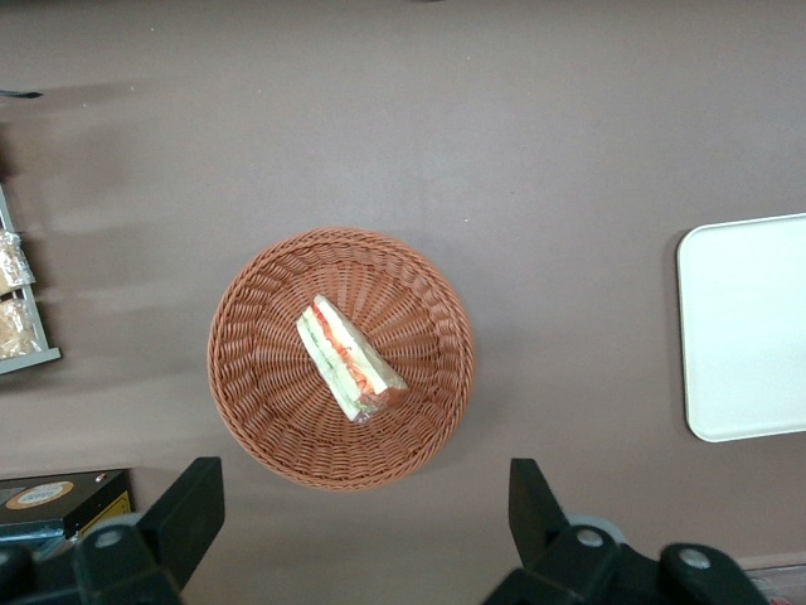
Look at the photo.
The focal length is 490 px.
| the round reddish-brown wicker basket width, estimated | 290 mm. |
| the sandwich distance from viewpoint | 491 mm. |
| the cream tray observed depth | 588 mm. |
